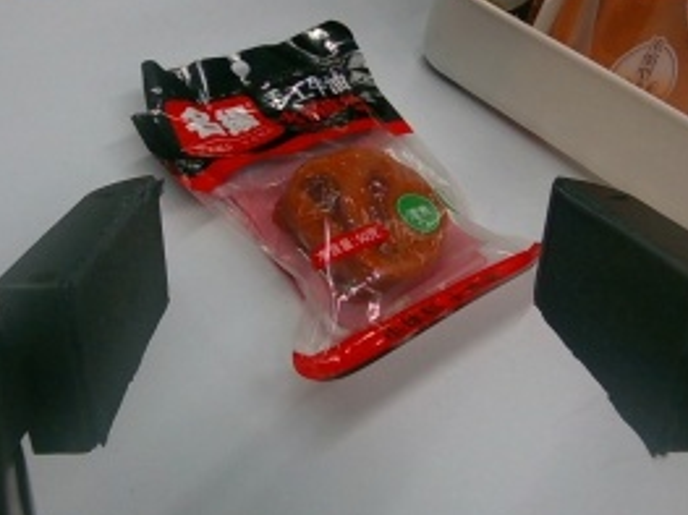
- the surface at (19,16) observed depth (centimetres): 25.1
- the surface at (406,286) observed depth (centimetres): 19.2
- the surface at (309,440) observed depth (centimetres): 16.7
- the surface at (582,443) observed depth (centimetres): 18.9
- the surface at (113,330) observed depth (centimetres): 8.3
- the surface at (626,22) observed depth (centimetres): 24.8
